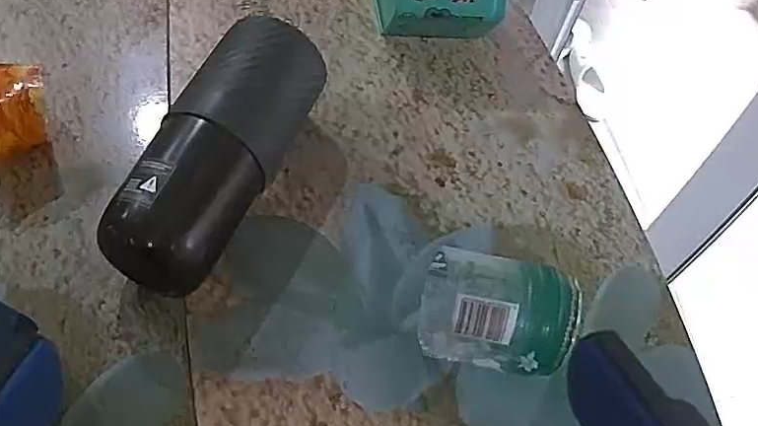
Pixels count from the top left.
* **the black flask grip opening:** 2.8 inches
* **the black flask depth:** 13.2 inches
